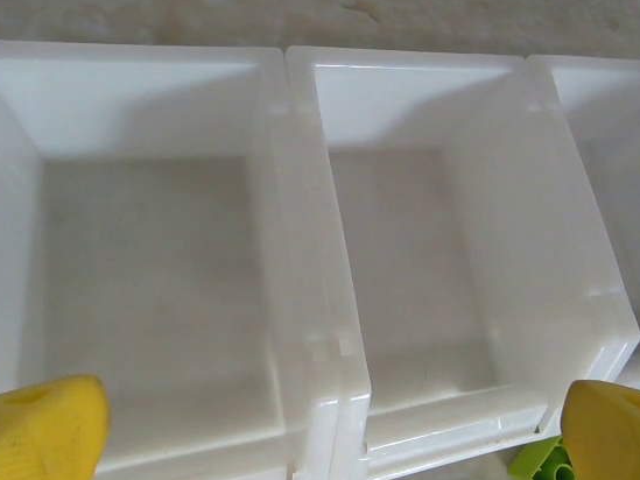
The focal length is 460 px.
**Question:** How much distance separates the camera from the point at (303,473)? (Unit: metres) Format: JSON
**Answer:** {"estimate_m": 0.174}

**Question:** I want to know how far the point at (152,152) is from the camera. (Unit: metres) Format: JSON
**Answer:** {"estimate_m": 0.234}

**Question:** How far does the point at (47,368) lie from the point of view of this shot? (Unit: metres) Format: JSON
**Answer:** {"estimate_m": 0.205}

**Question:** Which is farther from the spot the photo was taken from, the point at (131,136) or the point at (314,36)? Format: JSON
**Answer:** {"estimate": "point at (314,36)"}

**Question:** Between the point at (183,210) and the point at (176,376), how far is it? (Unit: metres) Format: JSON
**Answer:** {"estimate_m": 0.083}

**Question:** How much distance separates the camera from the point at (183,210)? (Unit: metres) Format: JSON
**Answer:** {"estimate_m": 0.239}

